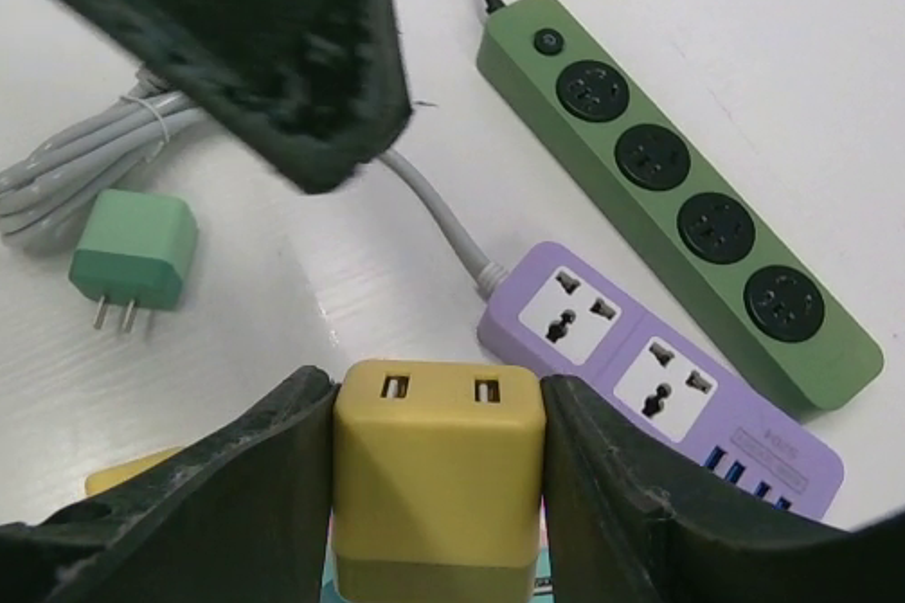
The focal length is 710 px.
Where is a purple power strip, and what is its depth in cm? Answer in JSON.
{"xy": [654, 371], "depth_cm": 29.1}
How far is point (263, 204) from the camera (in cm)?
33.8
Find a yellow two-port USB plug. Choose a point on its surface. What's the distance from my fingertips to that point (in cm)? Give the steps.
Where the fingertips would meet: at (438, 391), depth ≈ 14.9 cm
Yellow two-port USB plug: at (434, 459), depth ≈ 12.3 cm
Forward = object depth - fingertip depth = 12.3 - 14.9 = -2.6 cm
Right of the fingertips ≈ 0.0 cm
Down from the fingertips ≈ 0.9 cm
Distance = √(forward² + right² + down²) = √((-2.6)² + 0.0² + 0.9²) = 2.8 cm
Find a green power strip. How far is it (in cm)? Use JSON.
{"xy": [680, 182], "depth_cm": 32.9}
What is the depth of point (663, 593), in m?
0.063
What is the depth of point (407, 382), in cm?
13.5
